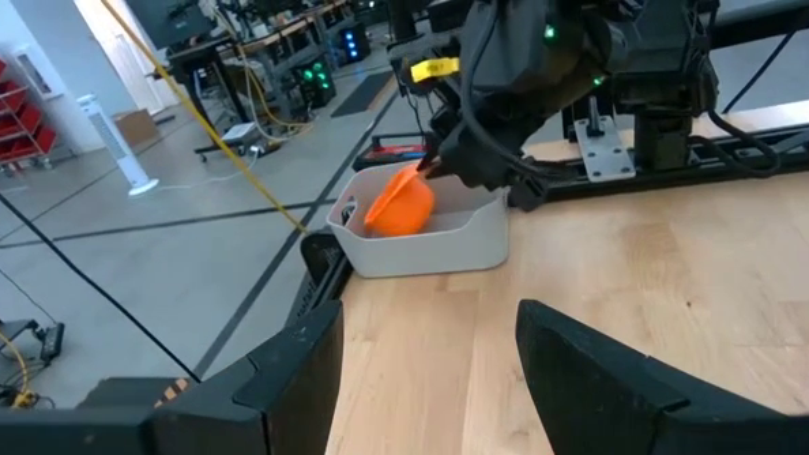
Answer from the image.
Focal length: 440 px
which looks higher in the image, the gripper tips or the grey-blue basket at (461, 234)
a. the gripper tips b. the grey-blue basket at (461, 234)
b
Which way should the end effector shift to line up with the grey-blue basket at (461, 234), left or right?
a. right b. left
a
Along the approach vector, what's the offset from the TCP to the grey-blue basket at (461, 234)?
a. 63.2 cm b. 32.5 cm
b
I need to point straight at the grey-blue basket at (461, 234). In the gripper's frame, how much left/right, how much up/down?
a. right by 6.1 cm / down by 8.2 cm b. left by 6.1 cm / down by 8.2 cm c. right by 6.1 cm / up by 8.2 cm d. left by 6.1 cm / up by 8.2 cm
a
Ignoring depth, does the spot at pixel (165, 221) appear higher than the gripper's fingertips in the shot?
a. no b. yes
b
